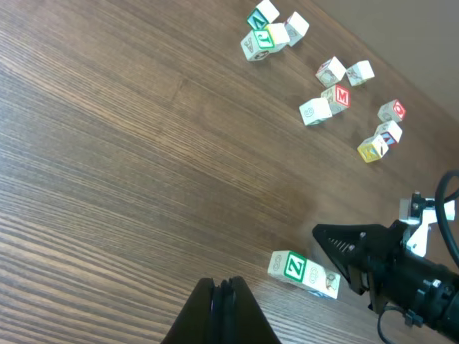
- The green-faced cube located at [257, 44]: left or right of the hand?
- right
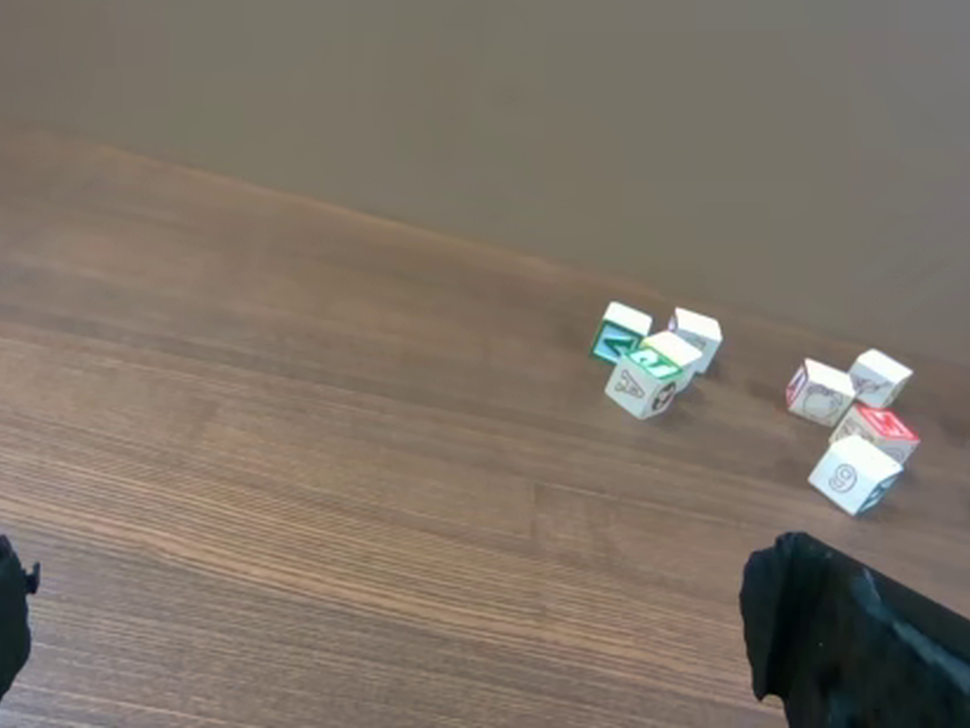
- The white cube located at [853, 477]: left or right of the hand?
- right
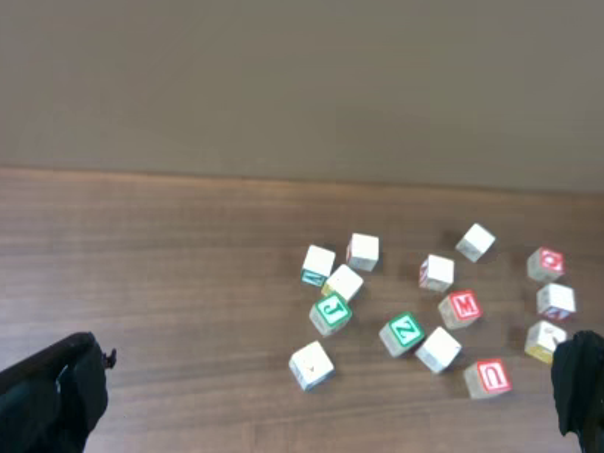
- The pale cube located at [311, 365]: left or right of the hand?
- left
